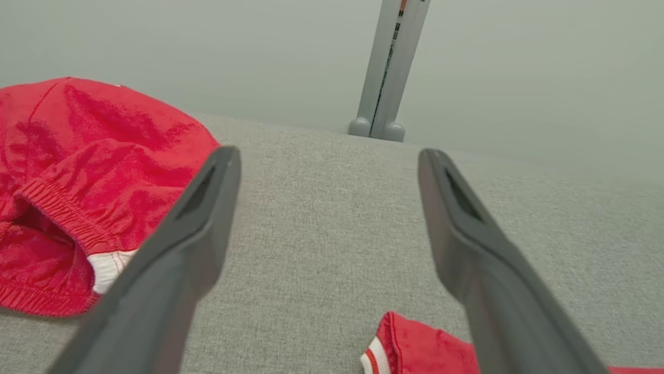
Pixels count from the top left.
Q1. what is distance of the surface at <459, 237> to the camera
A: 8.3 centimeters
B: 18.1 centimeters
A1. A

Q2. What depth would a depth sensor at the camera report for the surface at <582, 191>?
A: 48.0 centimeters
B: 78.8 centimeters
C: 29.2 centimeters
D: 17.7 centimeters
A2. A

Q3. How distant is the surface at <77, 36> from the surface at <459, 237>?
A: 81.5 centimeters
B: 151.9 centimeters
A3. A

